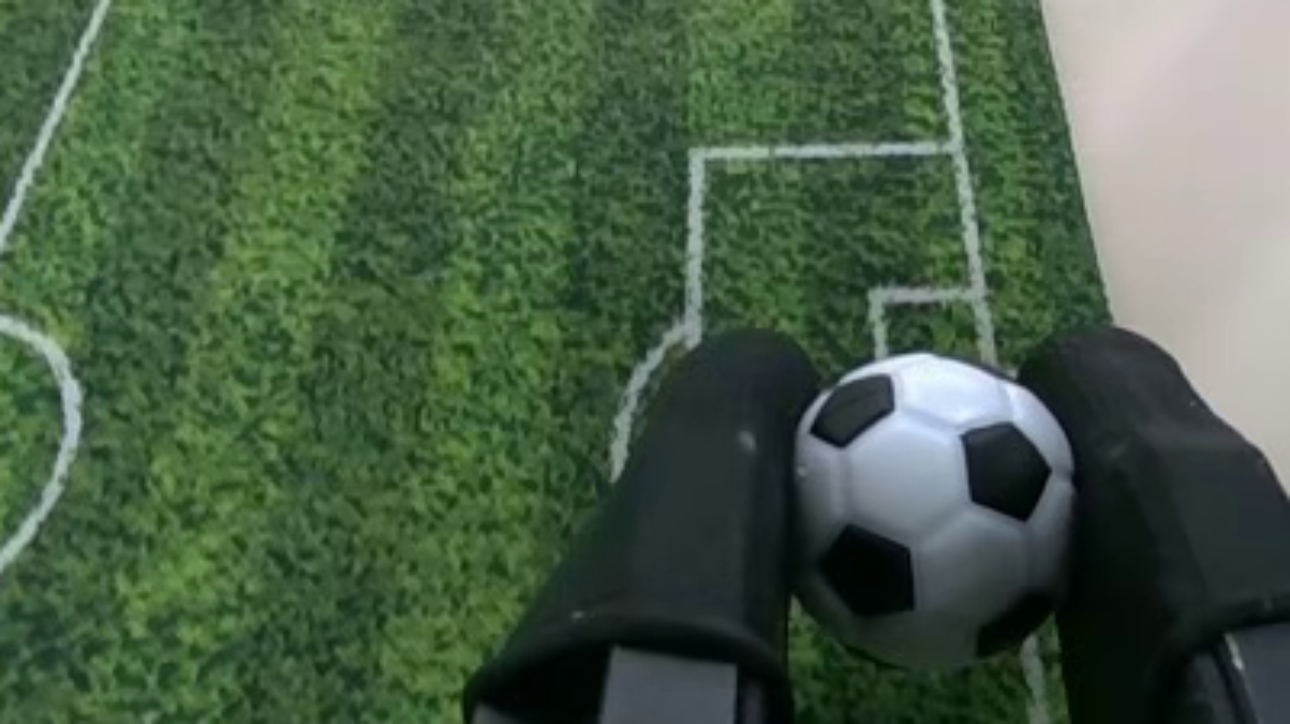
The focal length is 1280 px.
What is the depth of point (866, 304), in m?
0.14
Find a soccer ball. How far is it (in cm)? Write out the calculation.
Position in the image: (931, 510)
Edge pixels: (934, 355), (934, 667)
Span in pixels = 667 - 355 = 312 px
Real span: about 2.1 cm
Depth = focal length * real span / span in pixels = 1280 * 2.1 / 312 = 8.6 cm
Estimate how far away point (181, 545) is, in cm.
12.5
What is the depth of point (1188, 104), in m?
0.15
